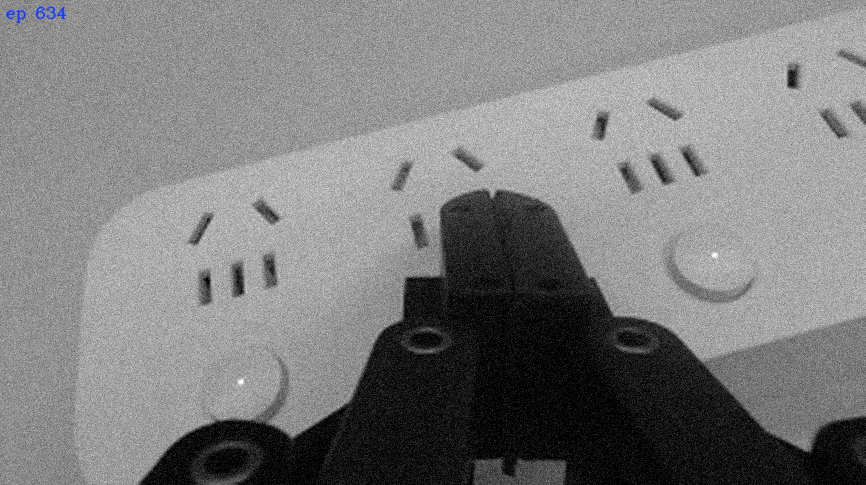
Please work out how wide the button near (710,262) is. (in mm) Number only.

15

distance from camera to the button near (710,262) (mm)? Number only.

105

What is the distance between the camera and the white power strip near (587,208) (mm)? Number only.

115

